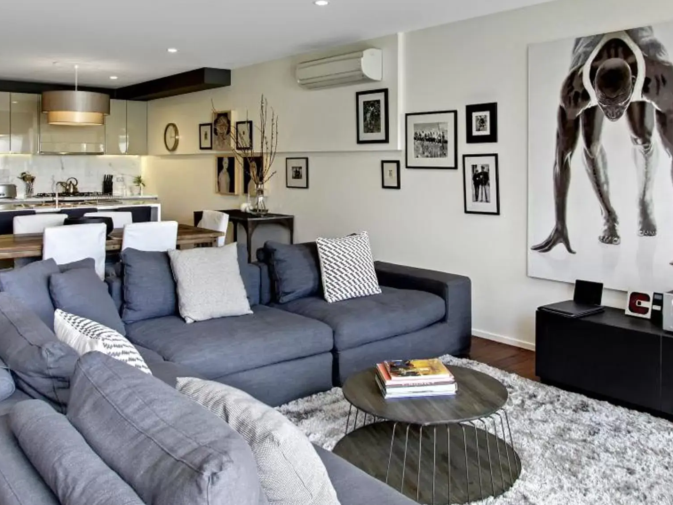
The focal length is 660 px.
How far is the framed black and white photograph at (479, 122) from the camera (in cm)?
499.2
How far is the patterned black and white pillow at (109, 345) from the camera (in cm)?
226.8
